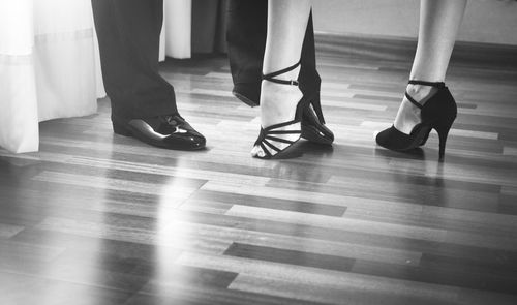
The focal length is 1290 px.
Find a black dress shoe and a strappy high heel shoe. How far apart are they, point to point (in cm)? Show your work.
Black dress shoe: pixel (161, 131), depth ≈ 300.0 cm
Strappy high heel shoe: pixel (279, 129), depth ≈ 291.6 cm
Offset in the image plane ≈ 27.2 cm
Depth offset = 300.0 - 291.6 = 8.4 cm
Distance = √(offset in the image plane² + depth offset²) = √(27.2² + 8.4²) = 28.5 cm
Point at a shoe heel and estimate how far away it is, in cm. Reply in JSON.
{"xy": [443, 136], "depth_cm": 293.2}
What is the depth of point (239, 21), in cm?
312.0
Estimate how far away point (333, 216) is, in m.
2.574
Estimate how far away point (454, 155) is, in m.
3.012
